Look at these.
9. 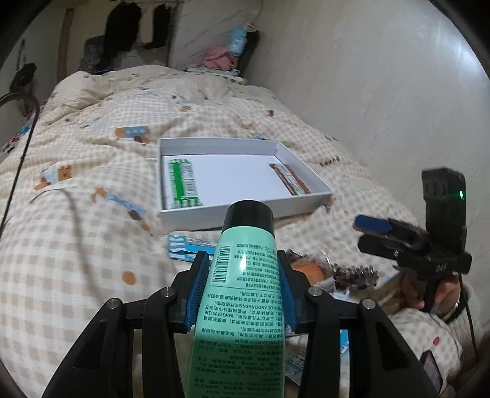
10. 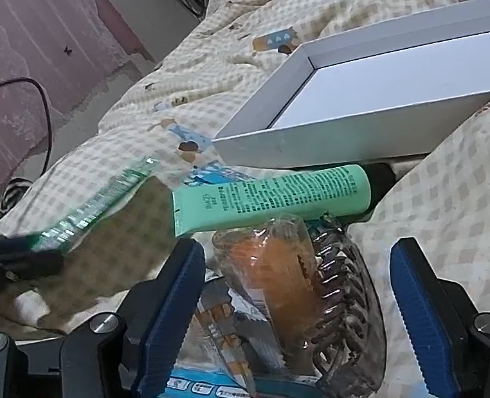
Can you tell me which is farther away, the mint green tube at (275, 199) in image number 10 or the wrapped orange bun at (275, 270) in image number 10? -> the mint green tube
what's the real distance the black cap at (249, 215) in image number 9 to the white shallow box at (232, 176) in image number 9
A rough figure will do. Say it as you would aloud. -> twenty-three centimetres
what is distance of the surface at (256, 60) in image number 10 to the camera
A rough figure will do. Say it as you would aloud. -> fifty centimetres
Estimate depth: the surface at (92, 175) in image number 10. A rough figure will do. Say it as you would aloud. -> thirty-three centimetres
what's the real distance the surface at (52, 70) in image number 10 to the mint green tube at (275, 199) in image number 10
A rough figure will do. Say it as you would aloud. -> one hundred sixty-nine centimetres
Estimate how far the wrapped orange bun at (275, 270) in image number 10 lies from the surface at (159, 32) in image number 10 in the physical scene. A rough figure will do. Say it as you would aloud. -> two hundred eight centimetres
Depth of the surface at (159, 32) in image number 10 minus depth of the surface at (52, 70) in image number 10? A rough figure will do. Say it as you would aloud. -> forty-one centimetres
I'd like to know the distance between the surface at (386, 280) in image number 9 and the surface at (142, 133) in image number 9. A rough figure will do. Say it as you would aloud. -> forty-six centimetres
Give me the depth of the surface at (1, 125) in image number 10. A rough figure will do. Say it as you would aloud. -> one hundred forty-two centimetres
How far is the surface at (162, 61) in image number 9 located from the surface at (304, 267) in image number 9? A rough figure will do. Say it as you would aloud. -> two hundred sixty-nine centimetres
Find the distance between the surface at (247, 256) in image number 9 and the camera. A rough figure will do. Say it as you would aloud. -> nine centimetres
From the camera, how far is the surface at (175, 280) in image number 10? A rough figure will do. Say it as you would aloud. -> ten centimetres
